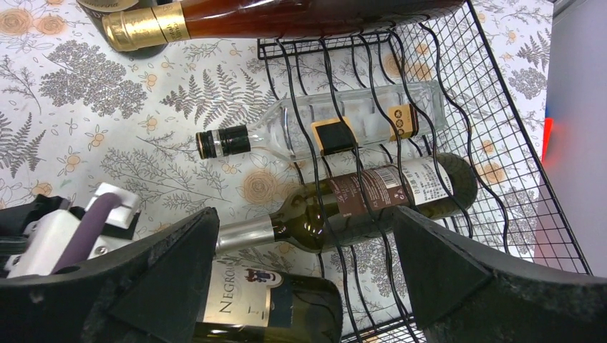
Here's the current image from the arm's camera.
- the green wine bottle at x=293, y=225 along-axis offset from the gripper tips: 73 mm
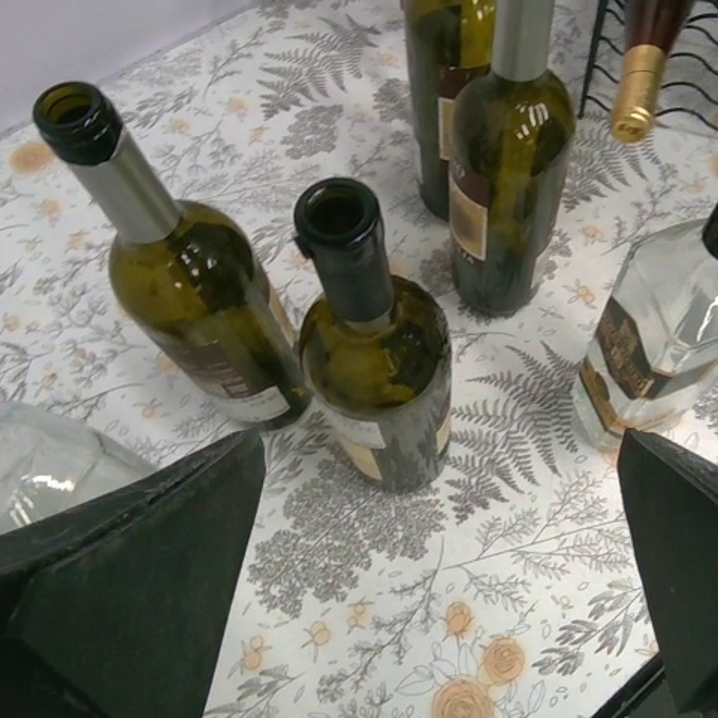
- the dark bottle at x=640, y=93 along-axis offset from the gripper tips: 335 mm
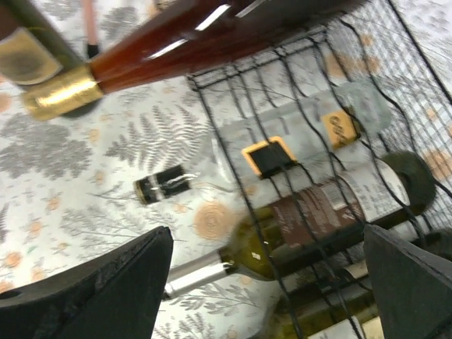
- the wine rack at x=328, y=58 along-axis offset from the gripper tips: 347 mm
